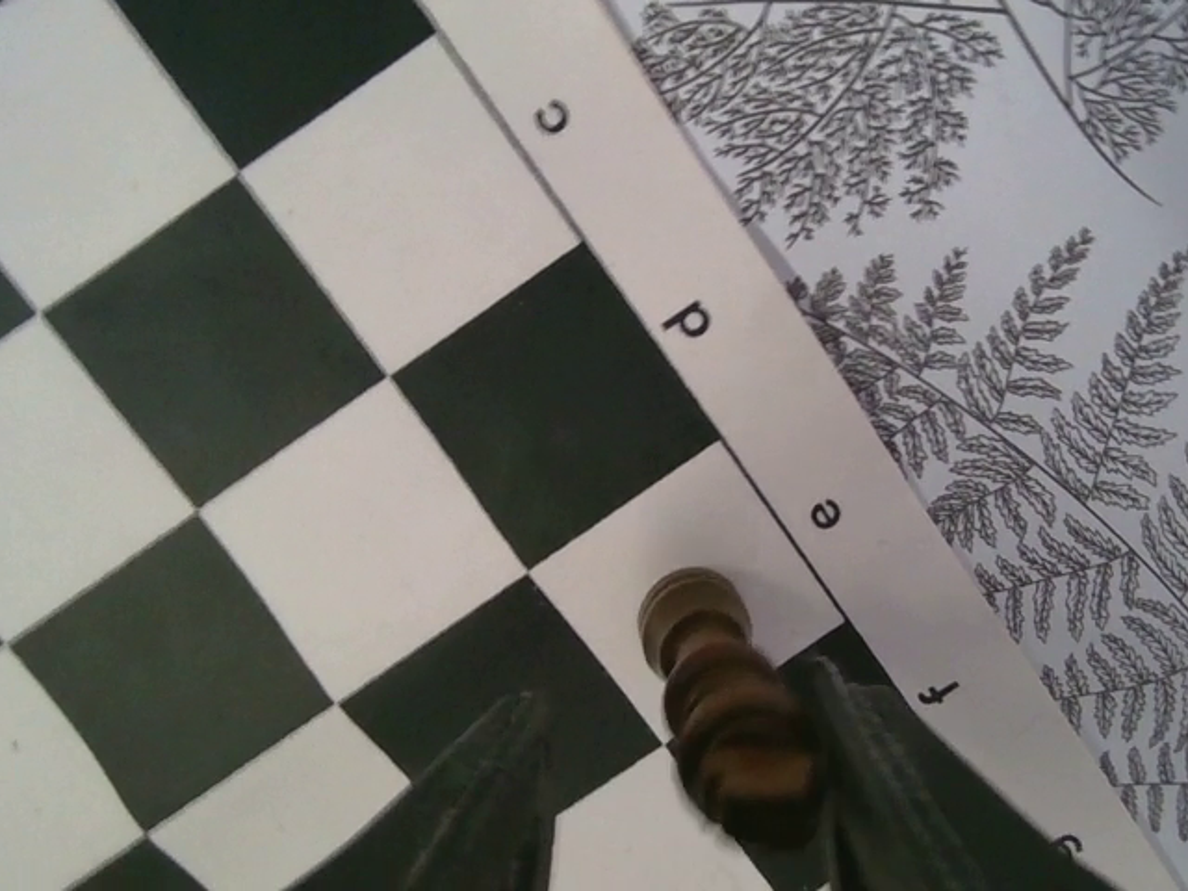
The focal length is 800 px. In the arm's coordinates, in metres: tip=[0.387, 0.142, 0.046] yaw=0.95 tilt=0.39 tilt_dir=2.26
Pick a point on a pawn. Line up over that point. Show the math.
Pawn: at (745, 741)
Going straight down, the gripper lands at: (702, 735)
Gap right in the picture ~ 0.002 m
Gap up in the picture ~ 0.005 m
Picture right, in the arm's axes = (cos(yaw), sin(yaw)) = (cos(0.95), sin(0.95)) = (0.582, 0.813)
Picture up, in the arm's axes = (-sin(yaw), cos(yaw)) = (-0.813, 0.582)
Move = gap right * picture right + gap up * picture up = 0.002 * (0.582, 0.813) + 0.005 * (-0.813, 0.582) = (-0.003, 0.005) m
Target = tip + move = (0.387, 0.142) + (-0.003, 0.005) = (0.384, 0.147) m
Length of the move = sqrt((-0.003)**2 + 0.005**2) = 0.006 m
Lined up to begin with (within 0.02 m)? 0.006 < 0.02, so yes
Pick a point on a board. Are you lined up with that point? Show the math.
Board: at (346, 394)
Going straight down, the gripper lands at: (702, 735)
Gap right in the picture ~ -0.052 m
Gap up in the picture ~ 0.042 m
Picture right, in the arm's axes = (cos(yaw), sin(yaw)) = (cos(0.95), sin(0.95)) = (0.582, 0.813)
Picture up, in the arm's axes = (-sin(yaw), cos(yaw)) = (-0.813, 0.582)
Move = gap right * picture right + gap up * picture up = -0.052 * (0.582, 0.813) + 0.042 * (-0.813, 0.582) = (-0.064, -0.018) m
Target = tip + move = (0.387, 0.142) + (-0.064, -0.018) = (0.323, 0.124) m
Length of the move = sqrt((-0.064)**2 + (-0.018)**2) = 0.066 m
Lined up (within 0.02 m)? 0.066 >= 0.02, so no
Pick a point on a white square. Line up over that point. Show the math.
White square: at (51, 130)
Going straight down, the gripper lands at: (702, 735)
Gap right in the picture ~ -0.093 m
Gap up in the picture ~ 0.081 m
Picture right, in the arm's axes = (cos(yaw), sin(yaw)) = (cos(0.95), sin(0.95)) = (0.582, 0.813)
Picture up, in the arm's axes = (-sin(yaw), cos(yaw)) = (-0.813, 0.582)
Move = gap right * picture right + gap up * picture up = -0.093 * (0.582, 0.813) + 0.081 * (-0.813, 0.582) = (-0.120, -0.028) m
Target = tip + move = (0.387, 0.142) + (-0.120, -0.028) = (0.267, 0.114) m
Length of the move = sqrt((-0.120)**2 + (-0.028)**2) = 0.123 m
Lined up to begin with (within 0.02 m)? 0.123 >= 0.02, so no
